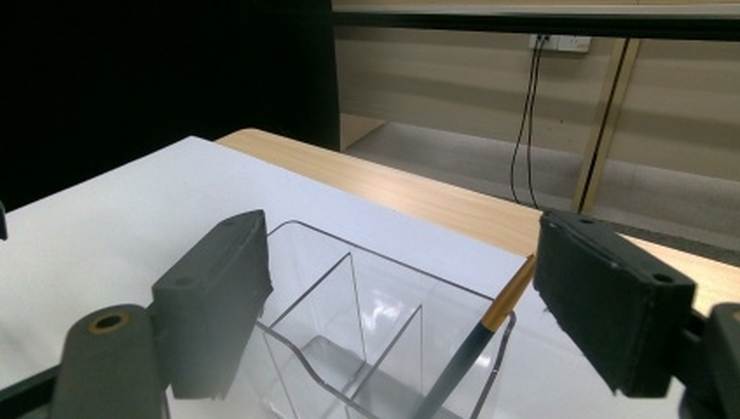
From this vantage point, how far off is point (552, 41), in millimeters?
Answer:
Looks like 1164 millimeters.
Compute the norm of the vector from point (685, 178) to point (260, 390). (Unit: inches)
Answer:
I'd say 68.7 inches.
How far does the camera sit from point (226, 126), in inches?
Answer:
That's 61.0 inches.
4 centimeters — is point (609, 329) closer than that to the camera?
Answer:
no
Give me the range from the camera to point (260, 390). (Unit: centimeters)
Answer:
Maybe 21.2 centimeters.
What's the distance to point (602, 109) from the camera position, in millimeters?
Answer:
Roughly 1196 millimeters.
